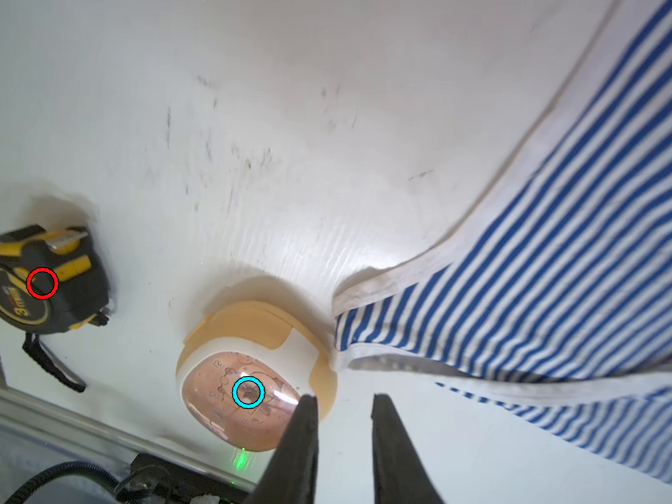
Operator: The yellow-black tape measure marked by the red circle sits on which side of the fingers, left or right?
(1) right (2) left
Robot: 2
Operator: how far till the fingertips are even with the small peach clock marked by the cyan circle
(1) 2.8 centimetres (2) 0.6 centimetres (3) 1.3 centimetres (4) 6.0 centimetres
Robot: 4
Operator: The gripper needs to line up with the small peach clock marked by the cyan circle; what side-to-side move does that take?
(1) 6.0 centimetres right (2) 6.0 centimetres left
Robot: 2
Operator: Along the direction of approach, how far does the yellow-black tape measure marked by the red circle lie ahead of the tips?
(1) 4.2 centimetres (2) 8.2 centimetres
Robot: 2
